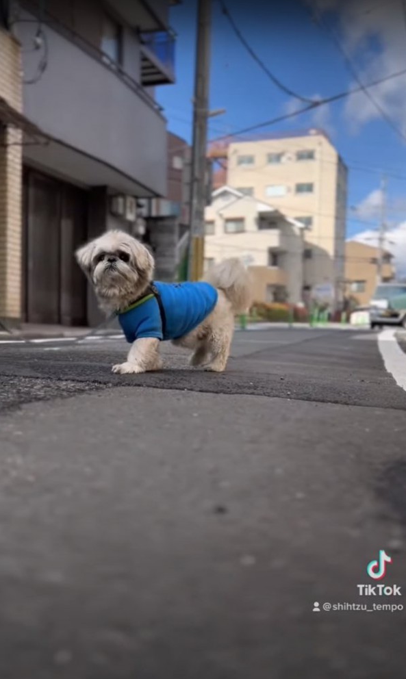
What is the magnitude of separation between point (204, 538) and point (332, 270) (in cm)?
4591

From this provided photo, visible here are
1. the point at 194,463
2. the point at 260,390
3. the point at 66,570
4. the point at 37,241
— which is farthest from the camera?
the point at 37,241

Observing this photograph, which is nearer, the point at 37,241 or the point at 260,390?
the point at 260,390

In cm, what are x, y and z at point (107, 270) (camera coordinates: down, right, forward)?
(-40, -55, 333)

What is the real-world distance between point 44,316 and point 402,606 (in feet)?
34.7

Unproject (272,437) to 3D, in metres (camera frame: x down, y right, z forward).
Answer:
(0.30, 0.21, 1.79)

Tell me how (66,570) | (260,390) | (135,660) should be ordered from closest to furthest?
(135,660) < (66,570) < (260,390)

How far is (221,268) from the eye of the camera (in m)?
4.06

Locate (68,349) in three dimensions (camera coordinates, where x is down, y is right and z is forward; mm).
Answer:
(88, -1197, 5177)

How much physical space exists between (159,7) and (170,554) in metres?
12.7

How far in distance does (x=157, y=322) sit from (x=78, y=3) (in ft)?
29.6

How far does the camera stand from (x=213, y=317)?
12.6 ft

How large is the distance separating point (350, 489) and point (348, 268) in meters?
52.7

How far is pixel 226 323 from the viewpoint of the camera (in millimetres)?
3920

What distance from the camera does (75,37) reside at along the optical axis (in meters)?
9.65

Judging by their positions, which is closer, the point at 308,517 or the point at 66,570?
the point at 66,570

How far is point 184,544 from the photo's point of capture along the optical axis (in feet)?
3.39

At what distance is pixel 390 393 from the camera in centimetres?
304

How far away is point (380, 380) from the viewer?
3828 mm

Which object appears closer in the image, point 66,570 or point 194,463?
point 66,570

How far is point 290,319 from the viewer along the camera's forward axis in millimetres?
24778

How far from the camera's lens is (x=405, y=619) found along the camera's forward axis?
3.00 feet

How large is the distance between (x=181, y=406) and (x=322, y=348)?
5735mm
